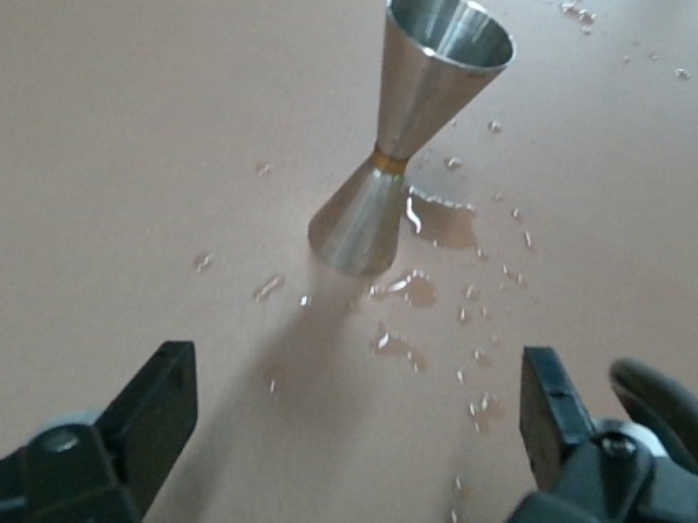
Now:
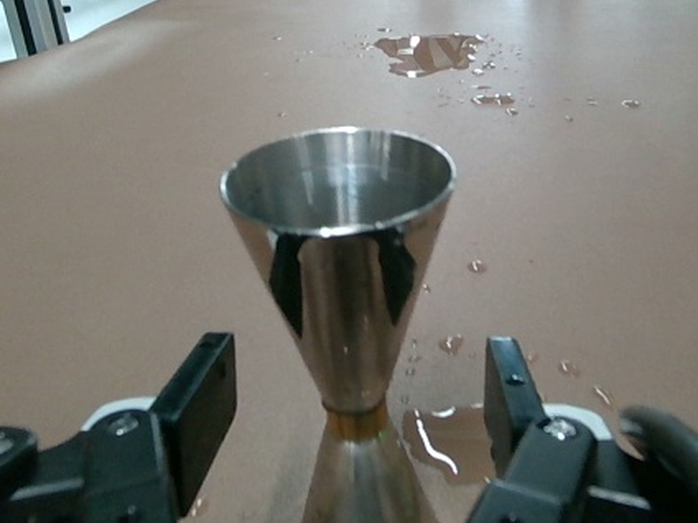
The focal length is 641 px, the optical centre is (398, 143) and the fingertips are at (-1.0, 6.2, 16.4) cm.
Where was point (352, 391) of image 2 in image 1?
[396, 144]
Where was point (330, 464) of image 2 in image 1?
[361, 177]
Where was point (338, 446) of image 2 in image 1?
[370, 169]
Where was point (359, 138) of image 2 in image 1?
[472, 12]
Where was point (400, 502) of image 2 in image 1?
[387, 219]
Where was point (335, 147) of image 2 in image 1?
[457, 9]
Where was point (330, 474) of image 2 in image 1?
[358, 182]
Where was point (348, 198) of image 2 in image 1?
[448, 40]
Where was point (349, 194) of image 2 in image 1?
[450, 39]
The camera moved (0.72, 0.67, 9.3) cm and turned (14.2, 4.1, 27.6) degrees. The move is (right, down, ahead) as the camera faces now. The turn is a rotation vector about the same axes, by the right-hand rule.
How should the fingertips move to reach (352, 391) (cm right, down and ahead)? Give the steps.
Same point in image 1: (396, 144)
Lens distortion: small
Without the rotation = (396, 144) rotated by (-14.2, -4.1, -27.6) degrees = (390, 312)
Shift in y = 312 - 391 = -79 px
Pixels from centre = 312 - 143 = 169 px
Depth = (focal length * move down - pixels from centre * move ahead) / shift = (641 * 0.67 - 169 * 9.3) / (-79) = (429.47 - 1571.7) / (-79) = -1142.23 / (-79) = 14.5 cm
Right of the camera = (x - centre x) * depth / focal length = (352 - 398) * 14.5 / 641 = -1.0 cm
Down from the camera = (y - centre y) * depth / focal length = (391 - 143) * 14.5 / 641 = 5.6 cm
Offset = (right, down, depth) - fingertips = (-1.0, 5.6, 14.5) - (-1.0, 6.2, 16.4) = (0.0, -0.6, -1.9) cm
Would the fingertips close on that exact spot? yes
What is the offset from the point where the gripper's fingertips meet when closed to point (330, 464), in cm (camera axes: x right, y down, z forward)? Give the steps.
Same point in image 1: (361, 177)
Lens distortion: small
Without the rotation = (361, 177) rotated by (-14.2, -4.1, -27.6) degrees = (374, 362)
Shift in y = 362 - 464 = -102 px
Pixels from centre = 362 - 143 = 219 px
Depth = (focal length * move down - pixels from centre * move ahead) / shift = (641 * 0.67 - 219 * 9.3) / (-102) = (429.47 - 2036.7) / (-102) = -1607.23 / (-102) = 15.8 cm
Right of the camera = (x - centre x) * depth / focal length = (330 - 398) * 15.8 / 641 = -1.7 cm
Down from the camera = (y - centre y) * depth / focal length = (464 - 143) * 15.8 / 641 = 7.9 cm
Offset = (right, down, depth) - fingertips = (-1.7, 7.9, 15.8) - (-1.0, 6.2, 16.4) = (-0.7, 1.7, -0.6) cm
Would the fingertips close on that exact spot? maybe
